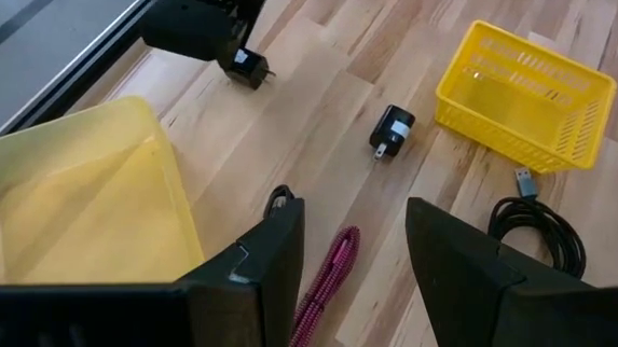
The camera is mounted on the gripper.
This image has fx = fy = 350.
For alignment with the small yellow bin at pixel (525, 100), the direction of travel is right.
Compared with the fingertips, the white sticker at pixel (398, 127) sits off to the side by 2 inches to the right.
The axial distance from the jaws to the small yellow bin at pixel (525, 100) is 12 inches.
